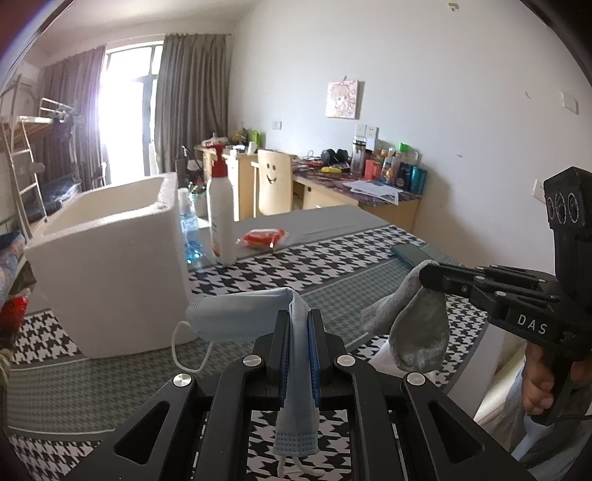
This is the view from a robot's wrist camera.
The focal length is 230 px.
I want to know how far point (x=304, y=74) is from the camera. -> Around 59.6 inches
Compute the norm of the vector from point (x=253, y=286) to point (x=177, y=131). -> Around 140.8 inches
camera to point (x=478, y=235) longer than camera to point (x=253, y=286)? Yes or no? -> Yes
